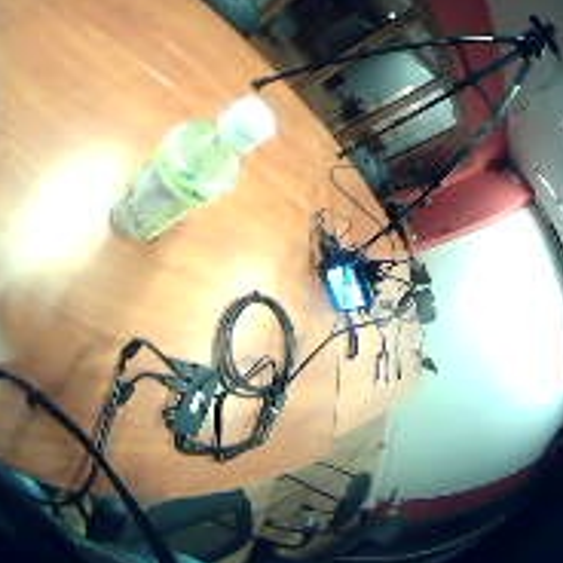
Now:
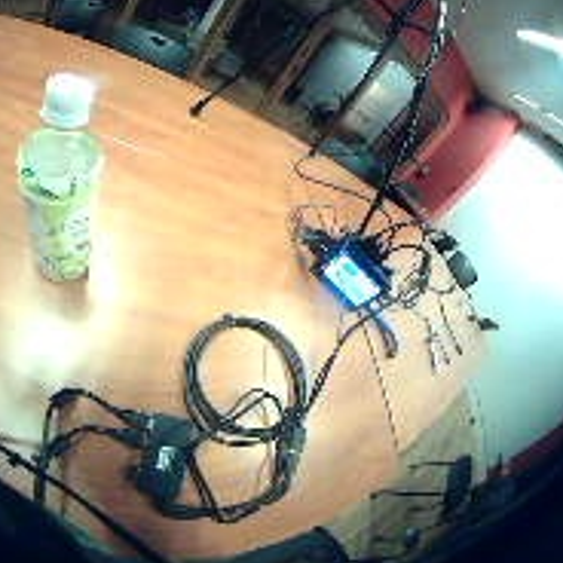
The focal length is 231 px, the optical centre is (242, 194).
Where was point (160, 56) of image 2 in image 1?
[230, 10]
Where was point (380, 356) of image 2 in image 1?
[344, 355]
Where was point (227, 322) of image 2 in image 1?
[255, 298]
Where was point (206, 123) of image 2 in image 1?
[263, 100]
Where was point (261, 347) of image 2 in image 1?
[272, 325]
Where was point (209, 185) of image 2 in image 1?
[258, 168]
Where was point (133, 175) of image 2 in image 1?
hidden
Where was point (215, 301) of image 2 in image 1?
[246, 276]
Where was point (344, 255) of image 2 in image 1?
[347, 267]
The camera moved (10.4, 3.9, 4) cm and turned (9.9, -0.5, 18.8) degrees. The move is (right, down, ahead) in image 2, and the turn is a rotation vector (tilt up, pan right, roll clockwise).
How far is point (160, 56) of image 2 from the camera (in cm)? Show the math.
Match in image 1: (230, 10)
Lens distortion: too large to triangulate
Estimated depth ~ 102.4 cm
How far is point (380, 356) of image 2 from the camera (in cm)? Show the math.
Match in image 1: (344, 355)
Lens distortion: too large to triangulate
Estimated depth ~ 37.5 cm
